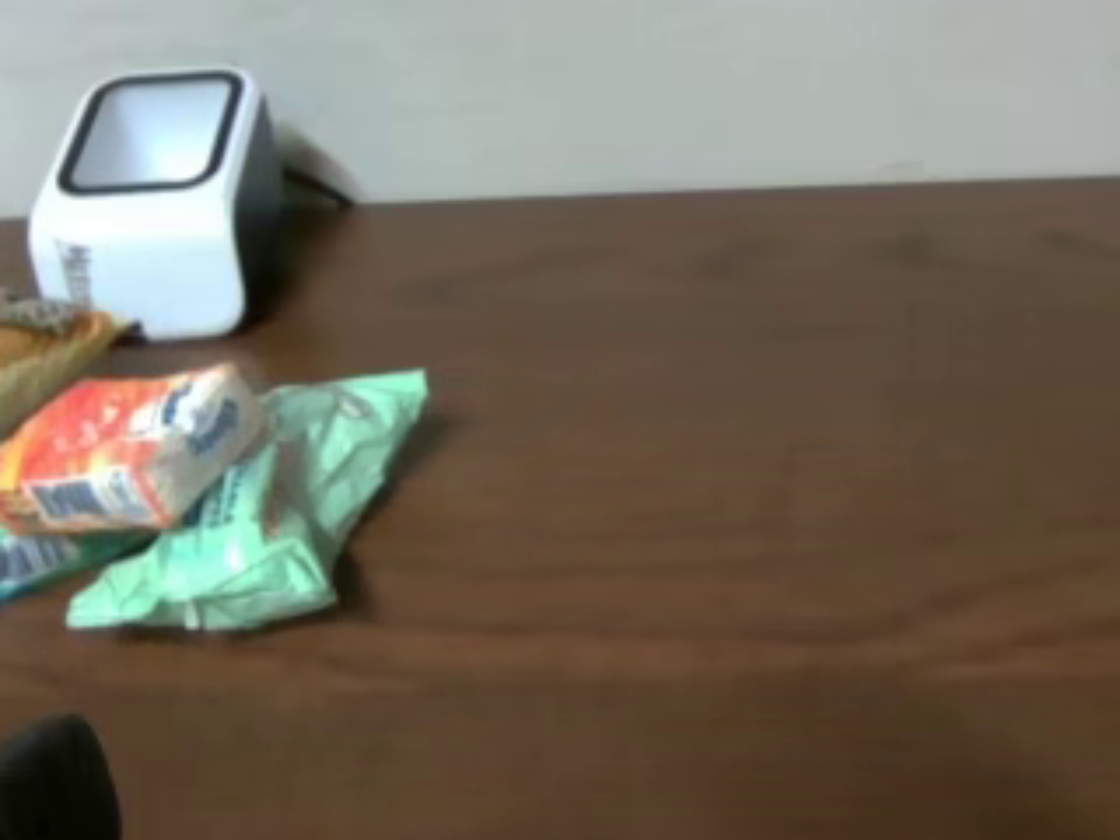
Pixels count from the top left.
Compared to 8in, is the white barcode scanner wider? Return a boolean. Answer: False
